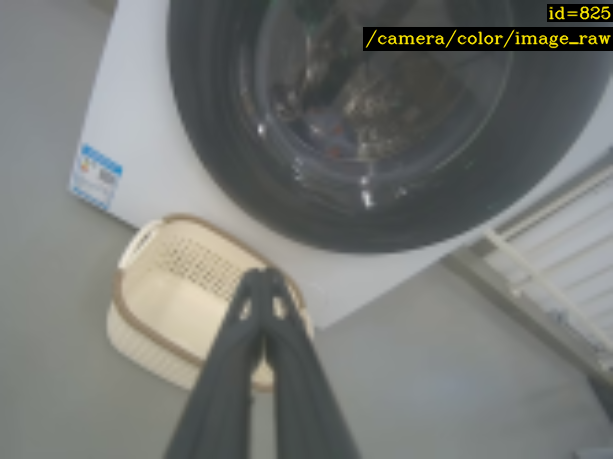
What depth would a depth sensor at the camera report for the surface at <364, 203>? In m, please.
I'd say 0.472 metres.

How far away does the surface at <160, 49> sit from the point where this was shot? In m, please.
Roughly 0.364 metres.

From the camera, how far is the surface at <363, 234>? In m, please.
I'd say 0.476 metres.

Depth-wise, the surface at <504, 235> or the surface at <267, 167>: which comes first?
Should be the surface at <267, 167>.

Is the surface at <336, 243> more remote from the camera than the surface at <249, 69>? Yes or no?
yes

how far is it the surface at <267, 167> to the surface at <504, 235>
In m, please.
About 1.448 metres, straight-line.

